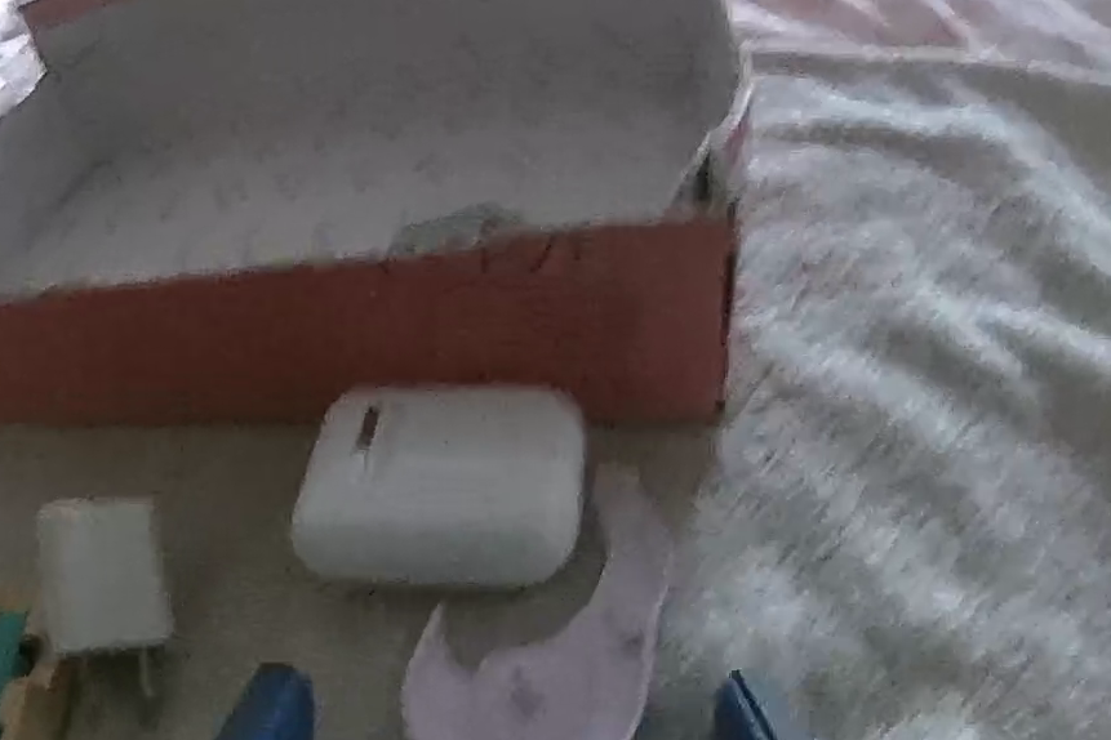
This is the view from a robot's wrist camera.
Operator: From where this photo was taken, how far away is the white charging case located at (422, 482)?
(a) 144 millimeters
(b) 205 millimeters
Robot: (a)
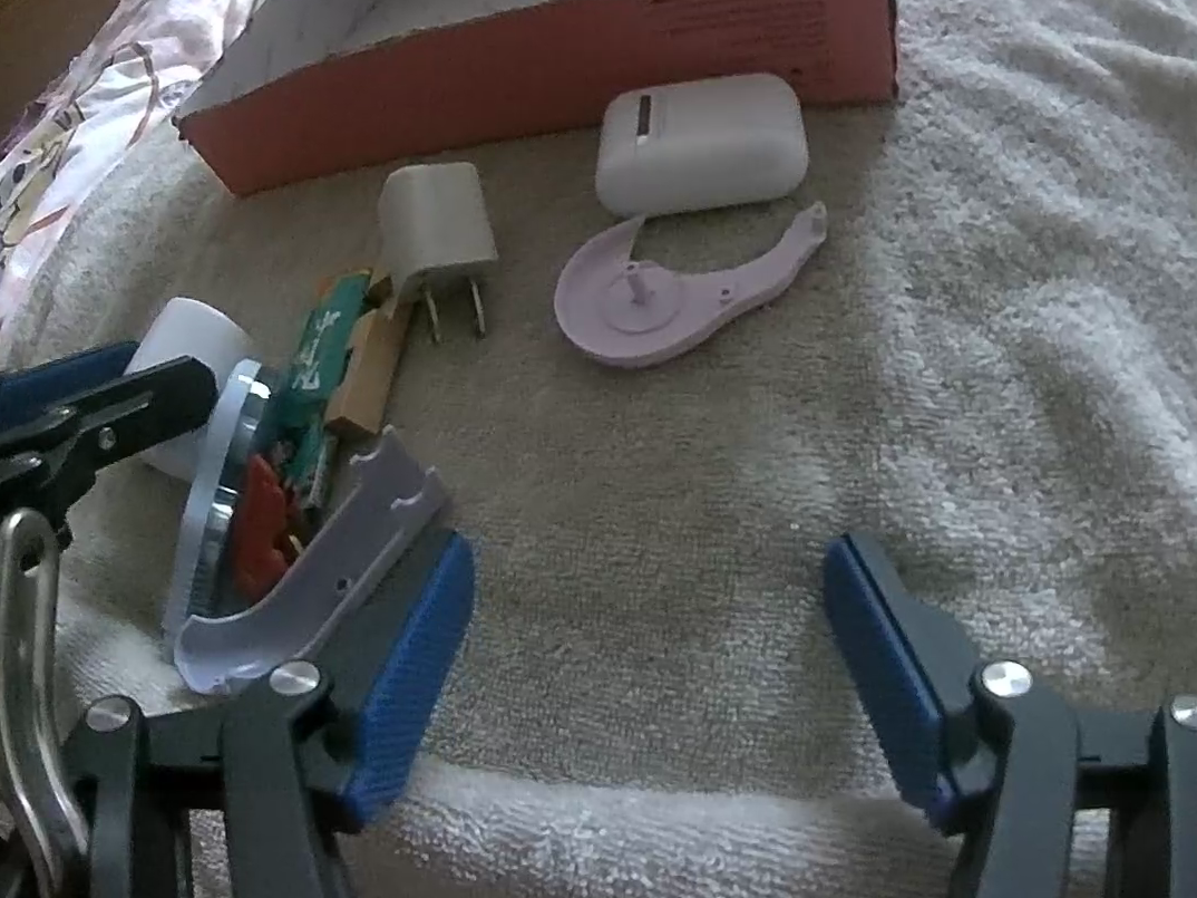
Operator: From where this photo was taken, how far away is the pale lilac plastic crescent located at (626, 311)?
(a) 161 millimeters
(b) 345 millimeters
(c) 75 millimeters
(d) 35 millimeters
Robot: (a)
